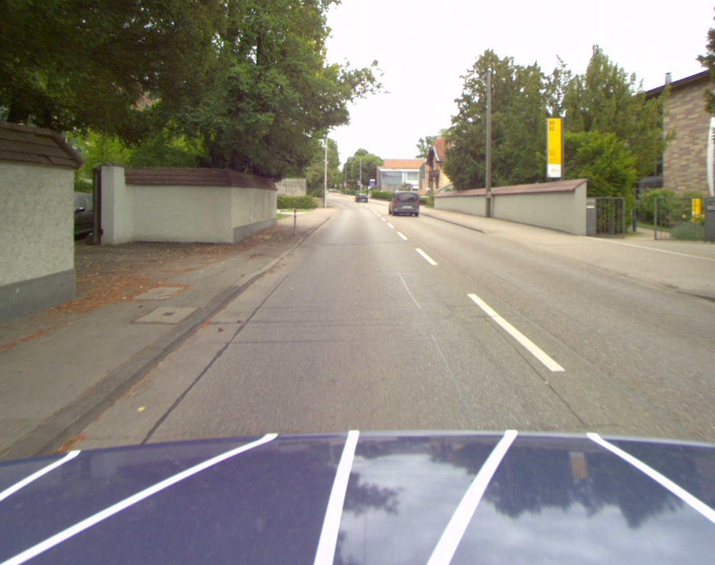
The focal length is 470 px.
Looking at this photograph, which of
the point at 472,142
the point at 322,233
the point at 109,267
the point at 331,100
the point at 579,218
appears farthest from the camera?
the point at 472,142

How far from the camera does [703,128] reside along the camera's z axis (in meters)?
26.3

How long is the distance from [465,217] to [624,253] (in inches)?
683

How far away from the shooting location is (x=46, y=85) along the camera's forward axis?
13.1ft

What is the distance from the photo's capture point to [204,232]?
1423cm

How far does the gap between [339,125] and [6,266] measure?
40.3 feet

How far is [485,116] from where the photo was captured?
110ft

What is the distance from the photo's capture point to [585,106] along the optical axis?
23.1 meters

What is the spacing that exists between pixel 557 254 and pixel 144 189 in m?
12.1

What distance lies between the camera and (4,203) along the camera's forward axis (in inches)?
200

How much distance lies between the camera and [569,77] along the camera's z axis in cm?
2468

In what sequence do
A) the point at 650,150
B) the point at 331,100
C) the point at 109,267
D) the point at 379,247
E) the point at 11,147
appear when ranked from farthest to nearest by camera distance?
the point at 650,150 > the point at 379,247 > the point at 331,100 > the point at 109,267 > the point at 11,147

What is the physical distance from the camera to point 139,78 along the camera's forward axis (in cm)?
579

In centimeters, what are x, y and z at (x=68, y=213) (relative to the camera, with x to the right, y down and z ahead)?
(-391, -94, 623)

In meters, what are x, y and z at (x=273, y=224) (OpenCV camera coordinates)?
(-3.81, -2.68, 21.10)

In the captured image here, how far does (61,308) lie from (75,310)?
265mm

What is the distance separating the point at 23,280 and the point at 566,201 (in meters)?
18.2

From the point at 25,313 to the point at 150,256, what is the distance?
676 cm

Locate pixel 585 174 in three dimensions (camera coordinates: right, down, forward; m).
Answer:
(9.42, -4.43, 18.75)

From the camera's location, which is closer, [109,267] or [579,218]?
[109,267]

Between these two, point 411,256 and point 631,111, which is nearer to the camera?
point 411,256

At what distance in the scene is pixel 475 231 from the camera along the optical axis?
21082mm

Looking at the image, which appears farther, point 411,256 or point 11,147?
point 411,256
